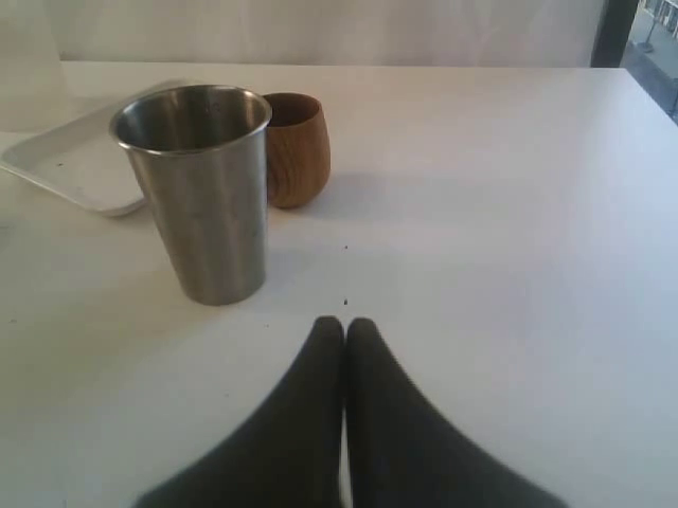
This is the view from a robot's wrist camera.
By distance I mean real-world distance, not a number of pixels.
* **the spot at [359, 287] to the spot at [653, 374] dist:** 17.7 cm.
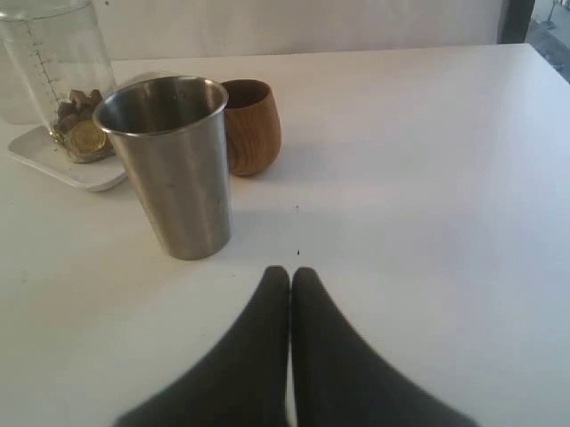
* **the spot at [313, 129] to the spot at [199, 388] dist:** 45.9 cm.
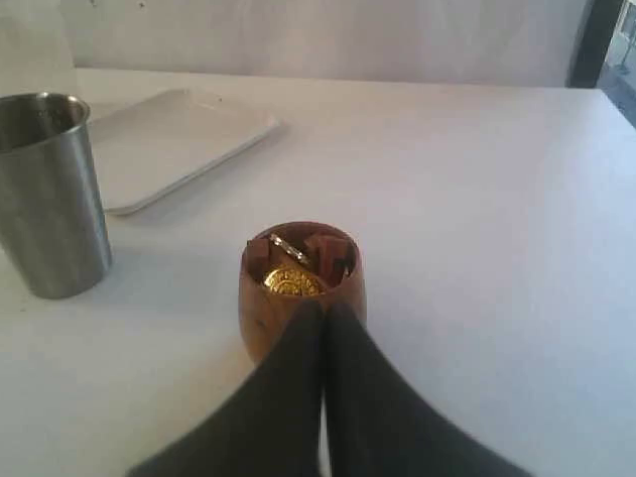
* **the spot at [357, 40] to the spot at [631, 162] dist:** 36.5 cm.
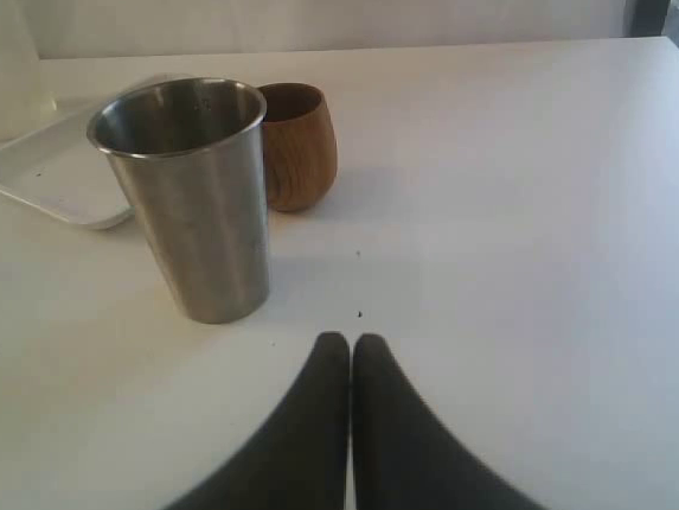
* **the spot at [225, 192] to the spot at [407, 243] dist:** 15.3 cm.
